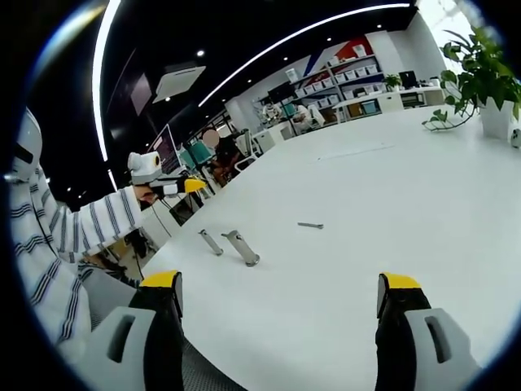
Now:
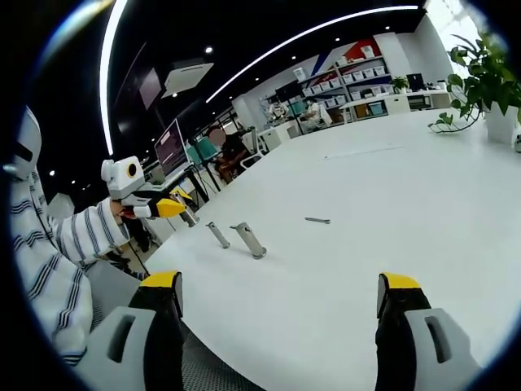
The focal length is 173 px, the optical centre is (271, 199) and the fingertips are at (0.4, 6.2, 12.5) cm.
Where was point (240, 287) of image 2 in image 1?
[234, 295]
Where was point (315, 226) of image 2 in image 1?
[308, 231]
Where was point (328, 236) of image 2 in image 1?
[322, 240]
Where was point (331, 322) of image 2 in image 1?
[327, 328]
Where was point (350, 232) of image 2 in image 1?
[344, 236]
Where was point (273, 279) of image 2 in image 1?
[267, 287]
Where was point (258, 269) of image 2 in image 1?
[252, 276]
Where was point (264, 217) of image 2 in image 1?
[257, 221]
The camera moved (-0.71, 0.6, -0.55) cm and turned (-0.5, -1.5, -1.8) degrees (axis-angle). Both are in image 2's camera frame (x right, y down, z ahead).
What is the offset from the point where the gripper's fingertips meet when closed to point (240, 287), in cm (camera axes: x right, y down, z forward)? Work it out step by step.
In image 1: (234, 295)
Lens distortion: too large to triangulate
Depth ≈ 23.1 cm
Right of the camera ≈ -4.7 cm
Down from the camera ≈ 13.3 cm
Offset = (right, down, depth) - fingertips = (-4.7, 13.3, 23.1) - (0.4, 6.2, 12.5) = (-5.1, 7.1, 10.6) cm
Would closing now pinch that exact spot? no
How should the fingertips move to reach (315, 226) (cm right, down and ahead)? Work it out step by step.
In image 1: (308, 231)
Lens distortion: small
Without the rotation = (308, 231) rotated by (0.5, 1.5, 1.8) degrees = (312, 231)
Shift in y = 231 - 226 = 5 px, too small to triangulate
Depth ≈ 28.3 cm
Right of the camera ≈ 7.4 cm
Down from the camera ≈ 4.7 cm
Offset = (right, down, depth) - fingertips = (7.4, 4.7, 28.3) - (0.4, 6.2, 12.5) = (7.0, -1.5, 15.8) cm
Would closing now pinch that exact spot? no
